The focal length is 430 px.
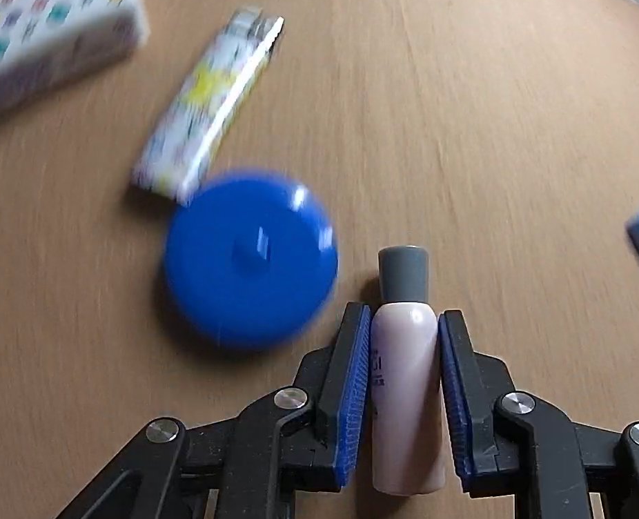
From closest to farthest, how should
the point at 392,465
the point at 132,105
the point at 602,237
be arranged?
the point at 392,465 < the point at 132,105 < the point at 602,237

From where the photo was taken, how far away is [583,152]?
17.0 cm

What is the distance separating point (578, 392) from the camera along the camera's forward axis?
136 millimetres

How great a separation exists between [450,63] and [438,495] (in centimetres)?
17.4

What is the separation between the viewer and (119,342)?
116 mm

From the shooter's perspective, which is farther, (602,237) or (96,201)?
(602,237)

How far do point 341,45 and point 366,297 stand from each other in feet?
0.340

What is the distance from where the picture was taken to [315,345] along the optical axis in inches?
5.00

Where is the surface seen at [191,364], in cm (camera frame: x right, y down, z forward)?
(-3.8, 3.1, 11.9)

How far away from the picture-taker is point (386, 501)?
0.382 ft

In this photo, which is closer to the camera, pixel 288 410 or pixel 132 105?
pixel 288 410

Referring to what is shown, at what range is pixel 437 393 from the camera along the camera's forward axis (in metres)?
0.115

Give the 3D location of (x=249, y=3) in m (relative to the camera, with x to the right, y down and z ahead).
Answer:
(-0.035, -0.108, 0.158)

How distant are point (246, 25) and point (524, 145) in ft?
0.416

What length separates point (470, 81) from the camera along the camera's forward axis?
16.8cm

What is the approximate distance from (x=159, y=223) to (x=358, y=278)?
0.215 feet

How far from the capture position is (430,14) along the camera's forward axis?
6.93 inches
